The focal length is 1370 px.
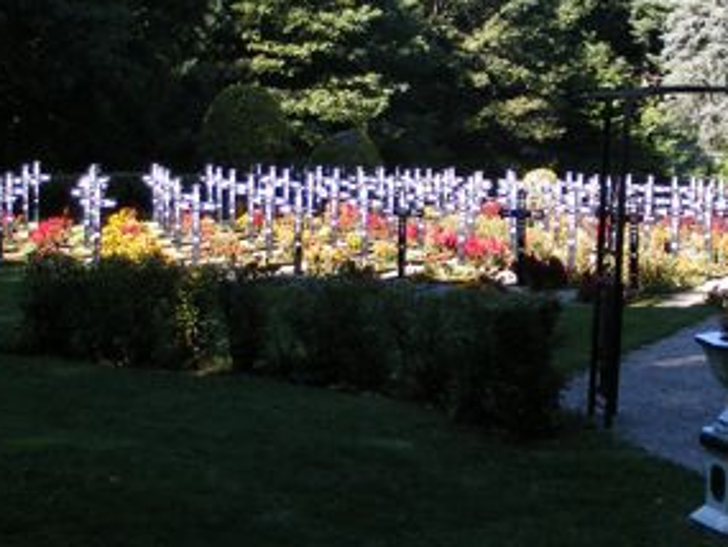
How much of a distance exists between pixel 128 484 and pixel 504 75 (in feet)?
122

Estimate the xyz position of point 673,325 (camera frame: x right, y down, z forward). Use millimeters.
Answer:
(3149, 528, 14004)

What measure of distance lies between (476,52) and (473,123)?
2.26 metres

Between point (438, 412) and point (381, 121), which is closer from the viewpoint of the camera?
point (438, 412)

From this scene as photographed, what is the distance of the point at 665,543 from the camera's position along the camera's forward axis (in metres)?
6.43

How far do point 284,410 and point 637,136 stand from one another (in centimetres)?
4152

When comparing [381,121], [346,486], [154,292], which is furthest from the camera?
[381,121]

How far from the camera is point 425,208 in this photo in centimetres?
2191

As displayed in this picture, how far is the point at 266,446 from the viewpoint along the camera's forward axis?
786 cm

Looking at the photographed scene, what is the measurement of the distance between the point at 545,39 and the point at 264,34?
1138cm

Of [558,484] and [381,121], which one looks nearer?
[558,484]

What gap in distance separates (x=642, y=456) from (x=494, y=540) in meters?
2.13

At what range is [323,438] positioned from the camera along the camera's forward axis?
26.6 feet

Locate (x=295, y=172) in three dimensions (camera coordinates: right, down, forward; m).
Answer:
(-1.37, -2.02, 27.23)

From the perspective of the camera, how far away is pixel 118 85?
30.4m

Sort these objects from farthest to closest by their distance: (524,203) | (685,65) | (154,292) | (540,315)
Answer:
1. (685,65)
2. (524,203)
3. (154,292)
4. (540,315)

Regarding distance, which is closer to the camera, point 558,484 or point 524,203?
point 558,484

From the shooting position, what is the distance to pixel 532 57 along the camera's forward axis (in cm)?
4420

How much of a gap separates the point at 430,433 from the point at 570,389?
2.20 meters

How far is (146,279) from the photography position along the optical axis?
10.6 meters

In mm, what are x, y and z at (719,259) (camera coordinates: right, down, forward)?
(5181, -211, 19991)

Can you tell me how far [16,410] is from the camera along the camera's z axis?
8573 millimetres

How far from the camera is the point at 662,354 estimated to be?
40.1ft
